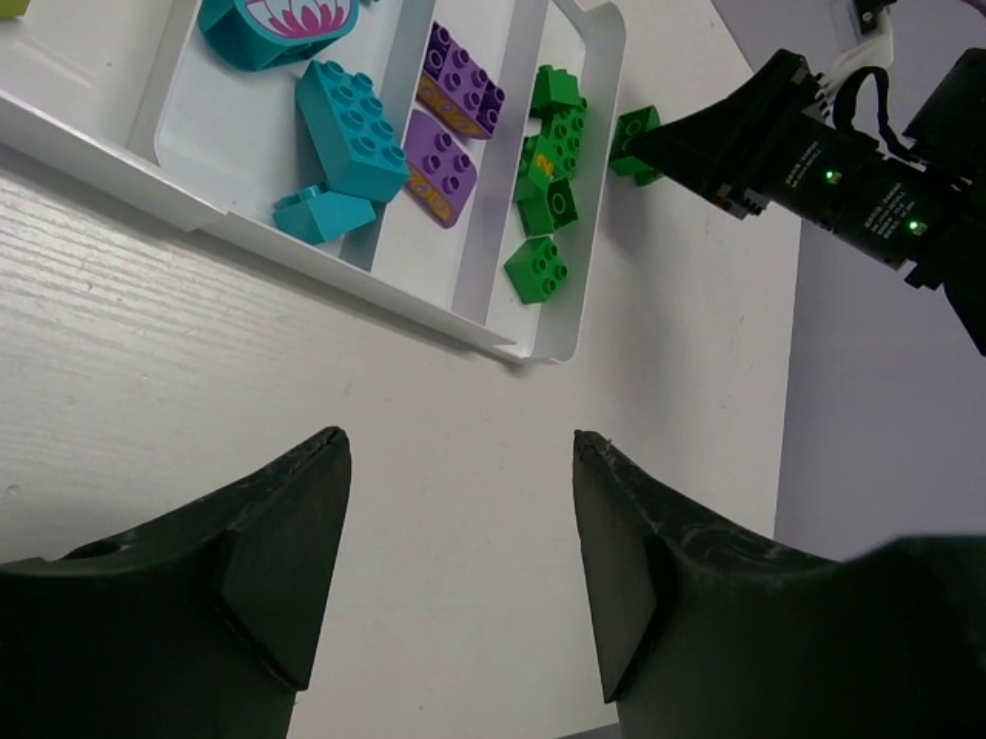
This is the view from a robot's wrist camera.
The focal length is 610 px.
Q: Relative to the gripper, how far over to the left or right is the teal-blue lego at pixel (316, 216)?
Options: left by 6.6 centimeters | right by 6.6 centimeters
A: left by 6.6 centimeters
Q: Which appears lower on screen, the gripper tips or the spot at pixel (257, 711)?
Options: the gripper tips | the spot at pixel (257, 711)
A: the spot at pixel (257, 711)
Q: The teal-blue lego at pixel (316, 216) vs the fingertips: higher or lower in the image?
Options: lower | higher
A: higher
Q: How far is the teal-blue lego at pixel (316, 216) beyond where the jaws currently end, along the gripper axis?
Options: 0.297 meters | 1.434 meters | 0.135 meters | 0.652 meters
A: 0.135 meters
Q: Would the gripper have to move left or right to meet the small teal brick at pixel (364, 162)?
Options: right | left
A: left
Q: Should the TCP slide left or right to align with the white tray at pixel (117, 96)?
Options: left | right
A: left
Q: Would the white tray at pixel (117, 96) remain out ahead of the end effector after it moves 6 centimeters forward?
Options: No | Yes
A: Yes
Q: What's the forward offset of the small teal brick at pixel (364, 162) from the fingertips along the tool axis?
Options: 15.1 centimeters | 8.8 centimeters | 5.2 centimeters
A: 15.1 centimeters
